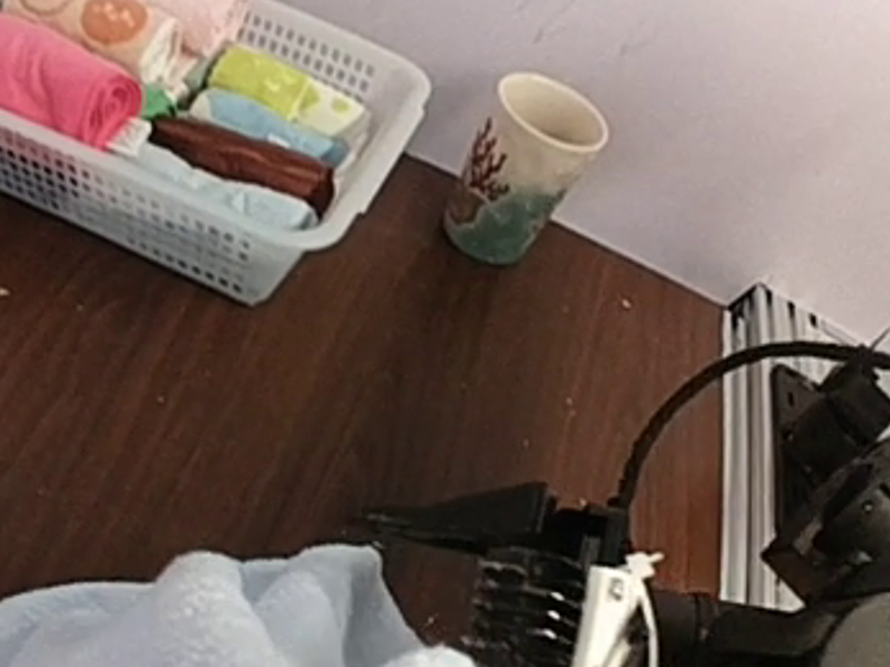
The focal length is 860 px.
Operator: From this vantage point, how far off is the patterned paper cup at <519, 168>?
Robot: Close to 61.9 cm.
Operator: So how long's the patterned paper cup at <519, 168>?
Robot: Somewhere around 15.8 cm.
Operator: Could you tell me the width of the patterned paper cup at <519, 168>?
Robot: Around 8.1 cm across.
